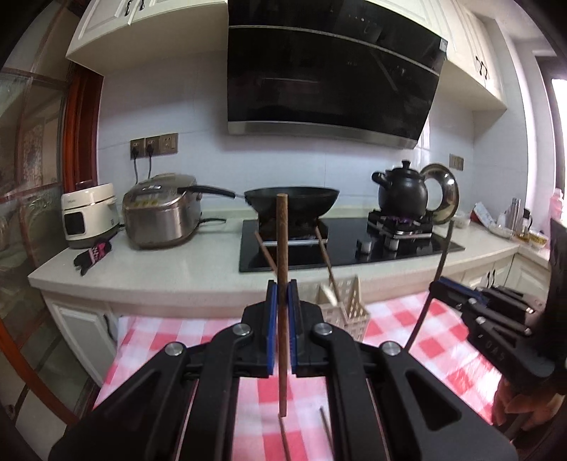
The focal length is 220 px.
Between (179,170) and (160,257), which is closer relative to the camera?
(160,257)

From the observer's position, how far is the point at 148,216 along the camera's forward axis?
555 mm

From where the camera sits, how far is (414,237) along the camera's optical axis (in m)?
0.720

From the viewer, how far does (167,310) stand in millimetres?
438

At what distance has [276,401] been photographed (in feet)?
0.895

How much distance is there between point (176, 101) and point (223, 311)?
2.984ft

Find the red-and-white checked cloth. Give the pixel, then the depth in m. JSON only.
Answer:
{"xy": [436, 348], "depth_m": 0.338}

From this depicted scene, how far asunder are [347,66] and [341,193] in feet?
1.965

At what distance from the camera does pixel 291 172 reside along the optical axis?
0.970 m

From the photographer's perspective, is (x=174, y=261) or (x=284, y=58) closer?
(x=174, y=261)

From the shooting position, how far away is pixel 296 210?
626 mm

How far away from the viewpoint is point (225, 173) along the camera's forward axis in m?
0.926

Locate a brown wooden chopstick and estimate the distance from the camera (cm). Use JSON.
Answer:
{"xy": [282, 248], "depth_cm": 12.4}

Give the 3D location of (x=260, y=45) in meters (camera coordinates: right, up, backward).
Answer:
(-0.077, 0.641, -0.540)

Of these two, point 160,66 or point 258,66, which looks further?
point 160,66

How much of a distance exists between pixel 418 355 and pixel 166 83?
1.323 meters

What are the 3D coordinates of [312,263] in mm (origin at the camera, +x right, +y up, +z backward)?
(73, -75, -540)

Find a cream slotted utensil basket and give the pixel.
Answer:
(349, 312)

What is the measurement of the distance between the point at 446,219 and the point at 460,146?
72.0cm

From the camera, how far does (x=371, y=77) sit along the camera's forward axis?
2.124 ft
